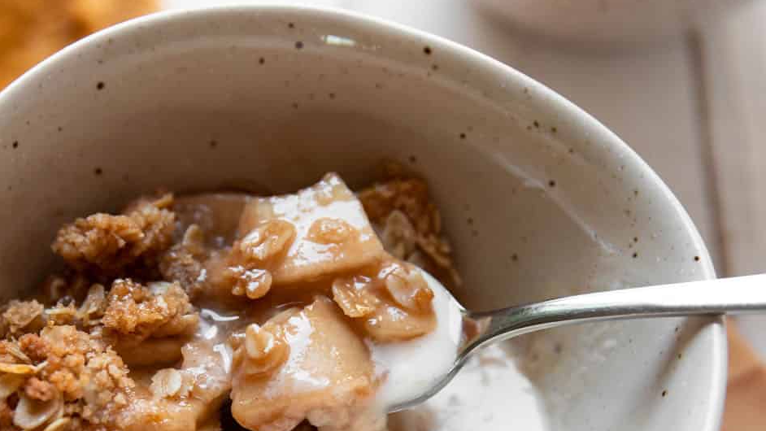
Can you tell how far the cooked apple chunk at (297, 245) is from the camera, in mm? 373 mm
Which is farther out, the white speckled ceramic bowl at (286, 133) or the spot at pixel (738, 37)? The spot at pixel (738, 37)
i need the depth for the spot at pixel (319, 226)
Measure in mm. 374 mm
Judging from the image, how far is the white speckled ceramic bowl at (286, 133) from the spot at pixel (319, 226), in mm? 26 mm
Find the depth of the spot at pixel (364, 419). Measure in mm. 368 mm
